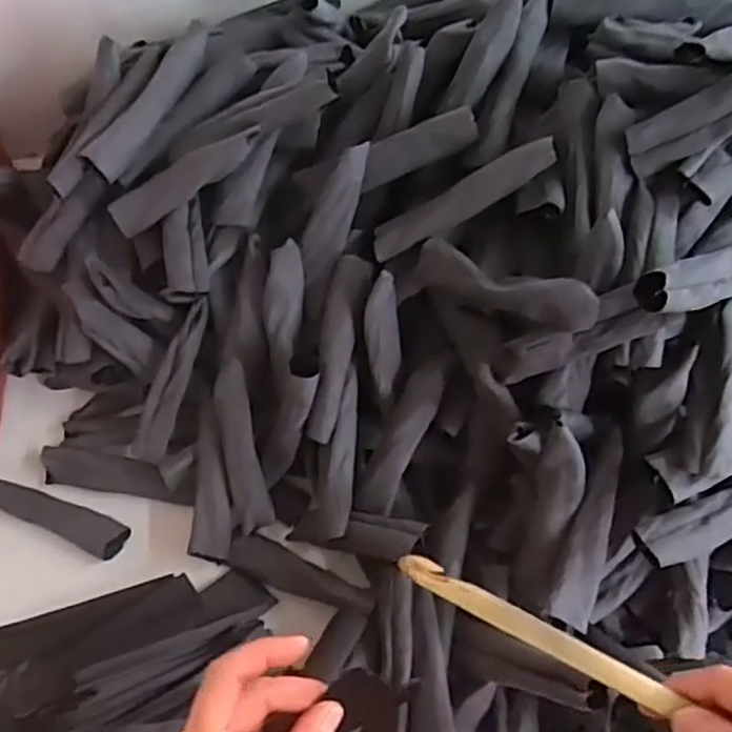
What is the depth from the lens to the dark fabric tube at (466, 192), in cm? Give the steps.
Edges: (374, 252), (553, 148)
Actual span parallel to the image plane ~ 15.4 cm
Span in pixels = sqrt((553 - 374)**2 + (252 - 148)**2) = 207 px
Focal length ~ 730 px
Distance from the camera = focal length * actual span / span in pixels = 730 * 15.4 / 207 = 54.3 cm
